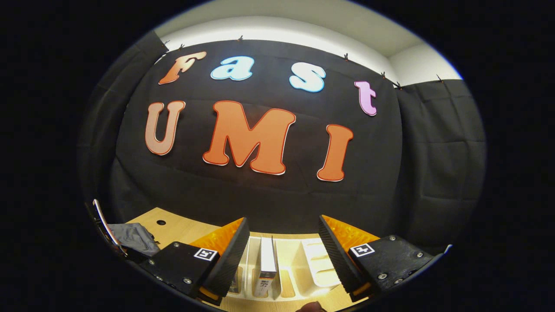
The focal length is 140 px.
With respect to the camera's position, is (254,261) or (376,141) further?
(376,141)

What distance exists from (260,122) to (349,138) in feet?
1.473

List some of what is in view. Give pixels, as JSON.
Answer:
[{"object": "bookshelf", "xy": [318, 268]}, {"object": "schoolbag", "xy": [132, 238]}]

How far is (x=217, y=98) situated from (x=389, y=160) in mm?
1074

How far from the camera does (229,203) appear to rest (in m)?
0.616

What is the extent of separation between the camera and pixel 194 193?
0.592 metres

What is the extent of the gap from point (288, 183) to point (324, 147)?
24.9cm

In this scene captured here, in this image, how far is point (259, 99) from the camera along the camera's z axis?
1.890ft

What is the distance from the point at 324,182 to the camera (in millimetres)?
644

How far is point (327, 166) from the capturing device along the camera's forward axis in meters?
0.635

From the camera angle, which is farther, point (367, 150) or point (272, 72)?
point (367, 150)

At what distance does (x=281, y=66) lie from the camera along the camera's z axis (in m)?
0.581

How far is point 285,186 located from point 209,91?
25.26 inches

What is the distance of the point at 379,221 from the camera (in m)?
0.734

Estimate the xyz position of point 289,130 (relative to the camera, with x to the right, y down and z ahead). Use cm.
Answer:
(4.9, -14.6, 59.8)

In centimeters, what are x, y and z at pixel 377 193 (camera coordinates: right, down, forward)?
(63.4, 24.4, 70.0)

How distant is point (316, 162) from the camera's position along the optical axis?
62.8cm
